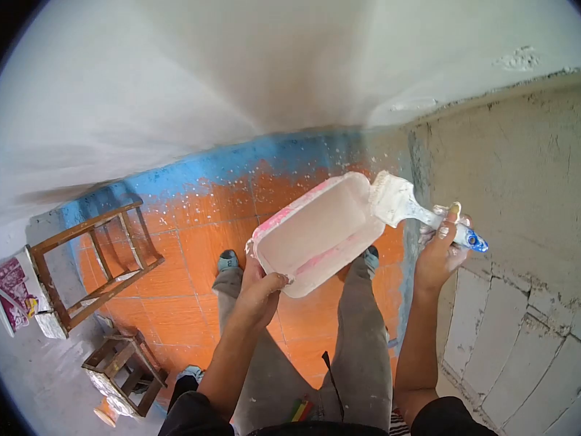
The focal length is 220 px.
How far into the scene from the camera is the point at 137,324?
108.4 centimetres

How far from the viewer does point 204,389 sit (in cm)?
27.1

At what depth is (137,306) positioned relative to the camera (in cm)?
106.9

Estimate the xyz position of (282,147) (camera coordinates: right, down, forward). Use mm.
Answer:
(-36, -305, 935)

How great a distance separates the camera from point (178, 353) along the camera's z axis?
3.731 ft

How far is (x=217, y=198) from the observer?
0.965 metres

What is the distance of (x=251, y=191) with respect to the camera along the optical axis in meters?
0.962

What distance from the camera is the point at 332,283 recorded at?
1056 millimetres

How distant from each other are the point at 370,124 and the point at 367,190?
599mm

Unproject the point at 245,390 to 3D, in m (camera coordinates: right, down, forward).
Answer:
(-0.119, 0.413, 0.415)

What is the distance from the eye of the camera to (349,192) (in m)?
0.358

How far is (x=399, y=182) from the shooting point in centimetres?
27.3

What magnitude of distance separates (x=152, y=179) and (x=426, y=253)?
3.678 ft

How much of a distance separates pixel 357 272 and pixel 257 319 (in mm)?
764

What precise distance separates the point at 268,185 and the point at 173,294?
2.560 ft

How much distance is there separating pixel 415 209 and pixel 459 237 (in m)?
0.069

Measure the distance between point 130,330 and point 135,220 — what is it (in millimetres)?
819

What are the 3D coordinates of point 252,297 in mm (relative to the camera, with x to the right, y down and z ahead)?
(-50, 99, 268)
